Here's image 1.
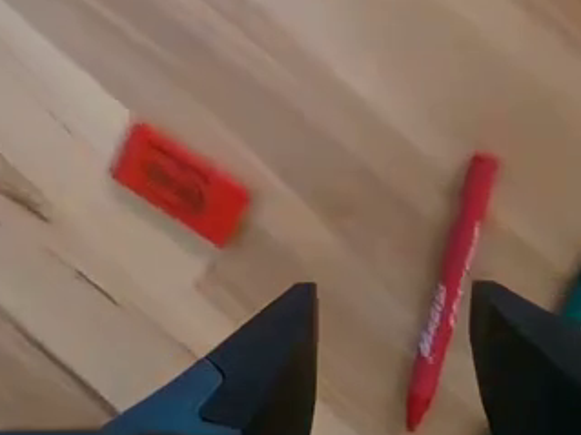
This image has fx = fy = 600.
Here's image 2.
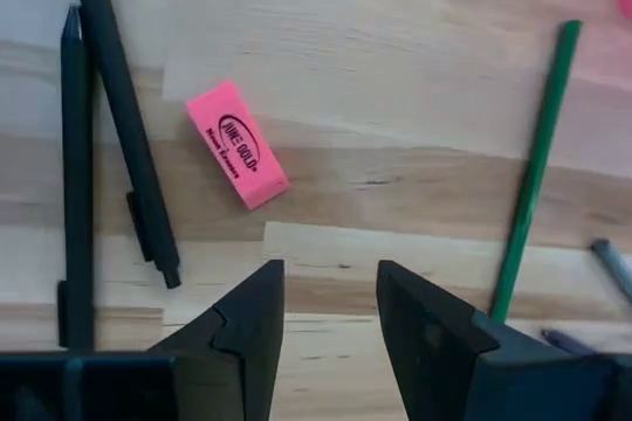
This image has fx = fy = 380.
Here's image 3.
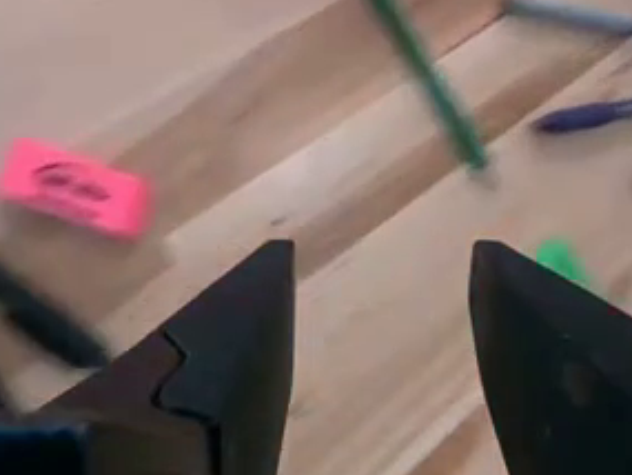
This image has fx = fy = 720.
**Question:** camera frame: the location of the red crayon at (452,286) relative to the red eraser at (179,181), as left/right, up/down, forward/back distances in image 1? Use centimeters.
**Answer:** Right: 8.5 cm / down: 3.2 cm / back: 1.5 cm.

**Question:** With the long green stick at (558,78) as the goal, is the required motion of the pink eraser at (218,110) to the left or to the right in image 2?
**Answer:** Right.

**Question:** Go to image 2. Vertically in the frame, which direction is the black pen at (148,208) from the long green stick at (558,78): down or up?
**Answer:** Down.

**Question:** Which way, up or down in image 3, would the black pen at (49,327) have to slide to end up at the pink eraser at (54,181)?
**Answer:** Up.

